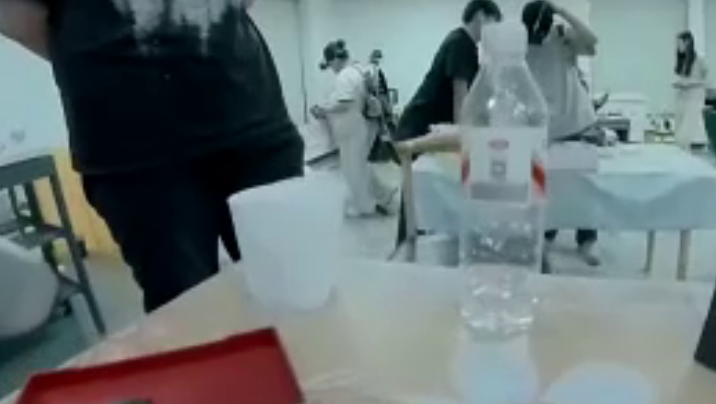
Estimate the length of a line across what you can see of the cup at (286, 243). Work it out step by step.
Actual size ~ 9.2 cm
Opposite edges: (239, 243), (338, 243)
Size in pixels = 338 - 239 = 99 px
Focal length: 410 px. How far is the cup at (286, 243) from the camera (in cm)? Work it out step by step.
Depth = focal length * actual size / size in pixels = 410 * 9.2 / 99 = 38.1 cm
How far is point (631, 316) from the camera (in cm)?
28.1
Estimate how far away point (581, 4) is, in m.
4.44
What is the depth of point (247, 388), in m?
0.27
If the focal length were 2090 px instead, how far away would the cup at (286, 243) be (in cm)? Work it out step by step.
Depth = focal length * actual size / size in pixels = 2090 * 9.2 / 99 = 194.2 cm
